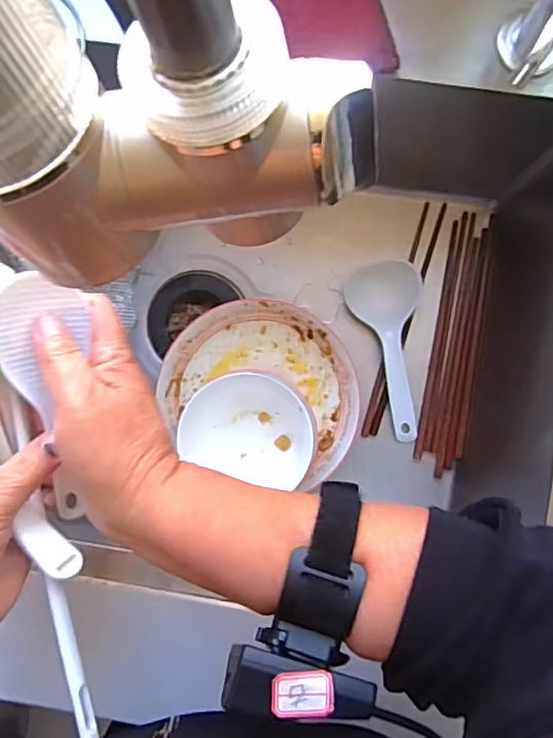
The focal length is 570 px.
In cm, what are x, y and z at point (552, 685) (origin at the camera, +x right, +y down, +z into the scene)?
(10.5, 12.1, 21.9)

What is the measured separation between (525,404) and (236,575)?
37.9 centimetres

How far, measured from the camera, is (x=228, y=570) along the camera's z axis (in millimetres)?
268

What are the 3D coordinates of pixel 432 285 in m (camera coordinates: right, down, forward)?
(0.162, -0.087, 0.596)

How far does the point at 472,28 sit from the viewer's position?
0.405 metres

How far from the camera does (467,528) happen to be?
0.898 ft

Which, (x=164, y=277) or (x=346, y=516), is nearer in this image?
(x=346, y=516)

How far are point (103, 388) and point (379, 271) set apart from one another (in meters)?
0.365

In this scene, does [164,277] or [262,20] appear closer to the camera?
[262,20]

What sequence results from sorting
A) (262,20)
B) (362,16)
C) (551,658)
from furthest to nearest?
1. (362,16)
2. (551,658)
3. (262,20)

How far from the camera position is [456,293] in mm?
594

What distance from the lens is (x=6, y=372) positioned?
299 mm

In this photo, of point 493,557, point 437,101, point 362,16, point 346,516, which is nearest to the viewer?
point 493,557

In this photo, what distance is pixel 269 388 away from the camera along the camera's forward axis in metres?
0.542

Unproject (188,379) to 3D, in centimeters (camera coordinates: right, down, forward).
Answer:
(-9.0, 1.1, 58.8)

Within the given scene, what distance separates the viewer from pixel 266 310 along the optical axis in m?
0.571

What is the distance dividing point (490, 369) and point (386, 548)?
0.358 metres

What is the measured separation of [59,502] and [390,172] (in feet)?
1.532

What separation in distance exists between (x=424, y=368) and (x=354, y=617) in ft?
1.219

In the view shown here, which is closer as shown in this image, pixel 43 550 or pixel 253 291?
pixel 43 550

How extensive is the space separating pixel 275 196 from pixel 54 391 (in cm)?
16.6

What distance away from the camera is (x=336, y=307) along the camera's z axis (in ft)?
1.972

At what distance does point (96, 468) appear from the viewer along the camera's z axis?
27.4 centimetres
